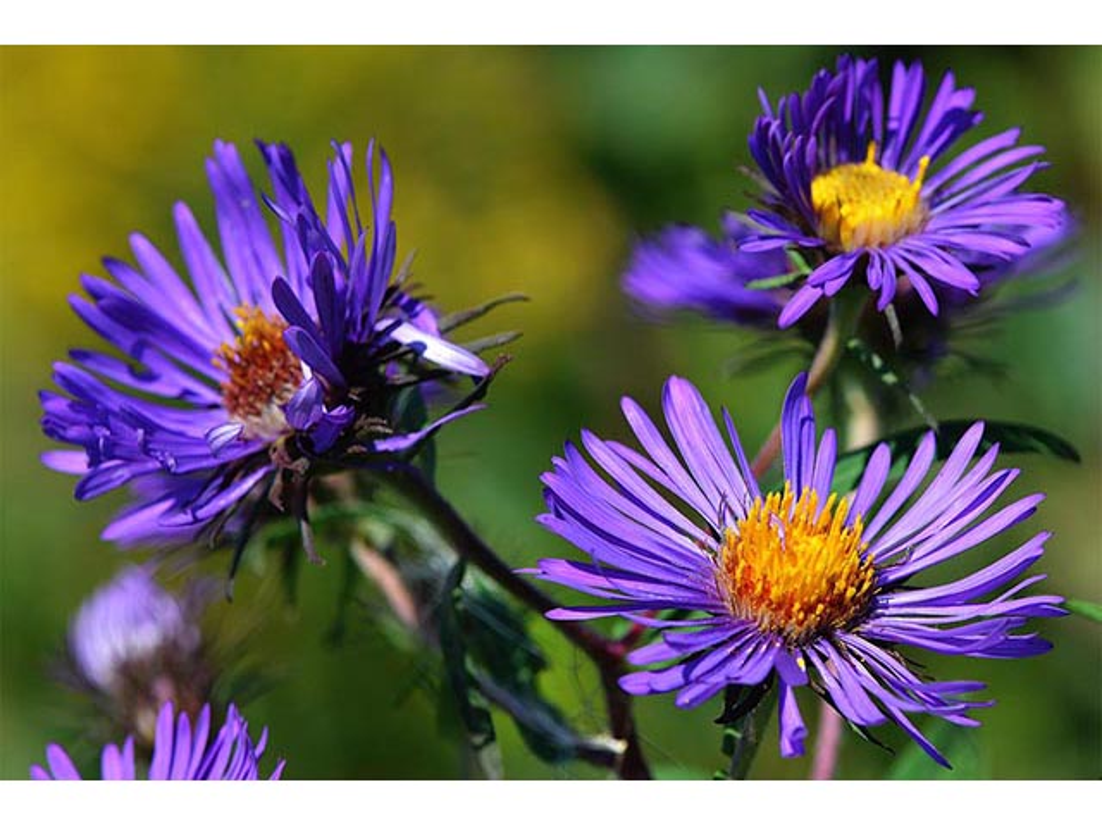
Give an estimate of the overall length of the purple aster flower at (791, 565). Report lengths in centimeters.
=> 4cm
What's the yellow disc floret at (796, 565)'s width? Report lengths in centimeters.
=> 1cm
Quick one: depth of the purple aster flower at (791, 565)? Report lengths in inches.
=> 7in
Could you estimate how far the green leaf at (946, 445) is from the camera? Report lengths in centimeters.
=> 18cm
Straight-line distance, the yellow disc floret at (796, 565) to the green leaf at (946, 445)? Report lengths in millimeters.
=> 21mm
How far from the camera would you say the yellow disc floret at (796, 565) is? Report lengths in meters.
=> 0.17m
